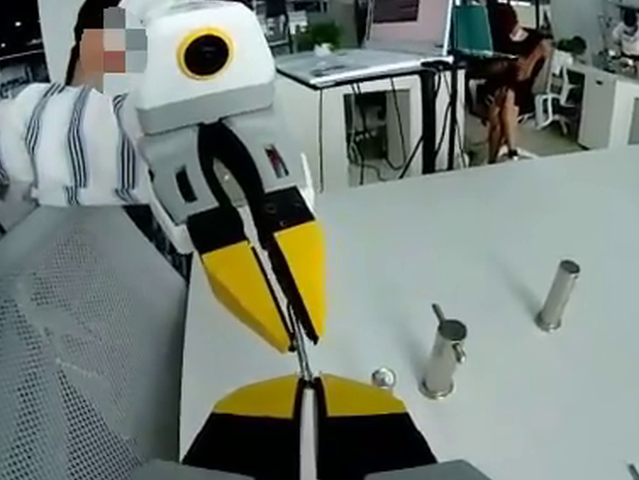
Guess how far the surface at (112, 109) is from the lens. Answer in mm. Estimated at 221 millimetres.
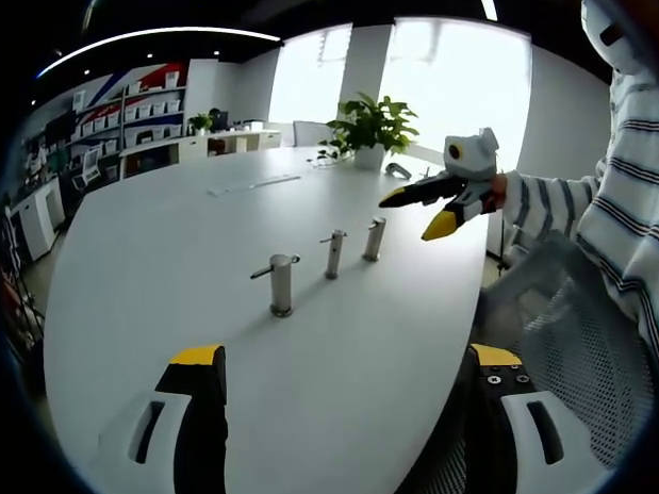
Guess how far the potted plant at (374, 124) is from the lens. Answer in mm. Estimated at 862 millimetres.
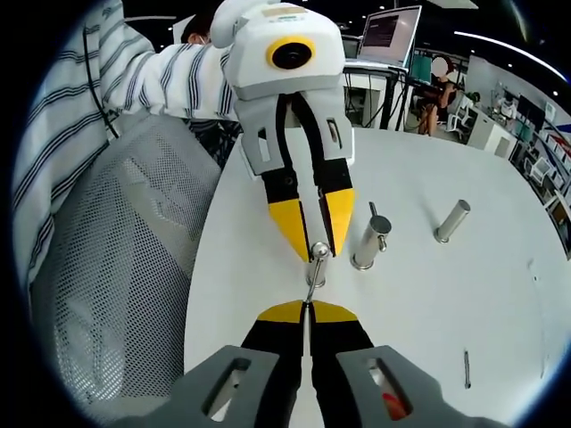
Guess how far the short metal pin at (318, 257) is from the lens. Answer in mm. Estimated at 130 millimetres.
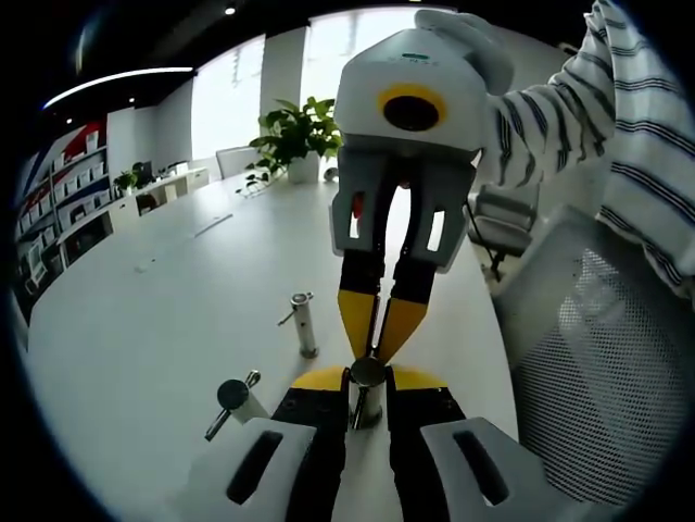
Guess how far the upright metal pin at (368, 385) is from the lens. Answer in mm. Estimated at 112 millimetres.
